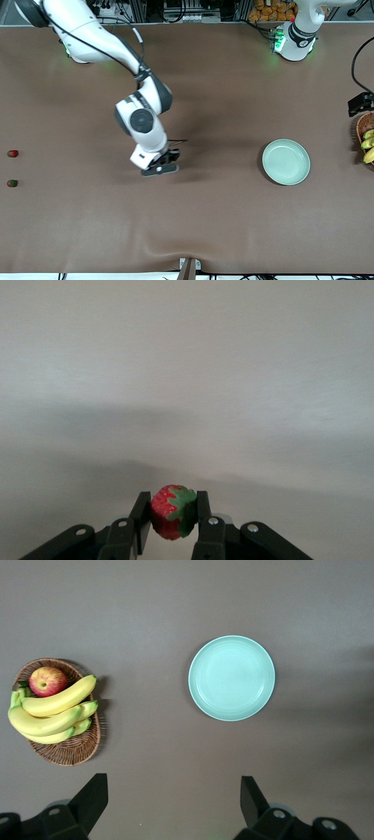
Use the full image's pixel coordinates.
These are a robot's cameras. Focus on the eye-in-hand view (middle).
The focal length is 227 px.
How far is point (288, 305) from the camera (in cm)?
21.3
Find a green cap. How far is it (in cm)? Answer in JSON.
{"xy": [172, 514], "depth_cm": 13.5}
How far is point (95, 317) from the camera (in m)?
0.226
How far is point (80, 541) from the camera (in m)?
0.101
